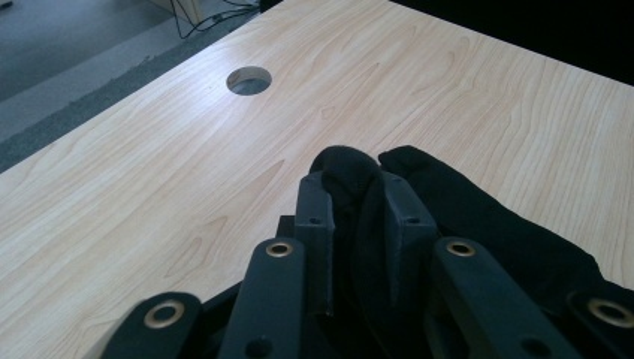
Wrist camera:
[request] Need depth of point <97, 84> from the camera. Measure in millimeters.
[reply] 1216 mm
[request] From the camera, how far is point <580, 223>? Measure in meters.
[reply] 0.261 m
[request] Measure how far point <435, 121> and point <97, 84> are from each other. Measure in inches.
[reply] 52.6 in
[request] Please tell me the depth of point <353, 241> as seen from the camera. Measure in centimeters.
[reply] 9.2 cm
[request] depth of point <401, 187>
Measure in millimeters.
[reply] 96 mm
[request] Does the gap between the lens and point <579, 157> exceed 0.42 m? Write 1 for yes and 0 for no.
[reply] 0
